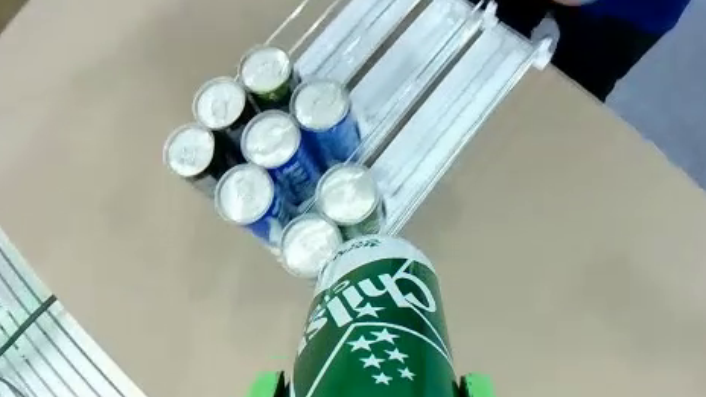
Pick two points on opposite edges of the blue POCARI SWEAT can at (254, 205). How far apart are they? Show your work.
Real size ≈ 4.4 cm
Edge pixels: (242, 225), (270, 180)
Apparent size = √((270 - 242)² + (225 - 180)²) = 53 px
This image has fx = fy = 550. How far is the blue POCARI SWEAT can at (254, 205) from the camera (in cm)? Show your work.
Depth = focal length × real size / apparent size = 550 × 4.4 / 53 = 45.7 cm
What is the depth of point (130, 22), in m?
0.65
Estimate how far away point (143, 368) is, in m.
0.58
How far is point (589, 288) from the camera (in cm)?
55.3
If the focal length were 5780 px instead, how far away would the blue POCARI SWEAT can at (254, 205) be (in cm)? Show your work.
Depth = focal length × real size / apparent size = 5780 × 4.4 / 53 = 479.8 cm
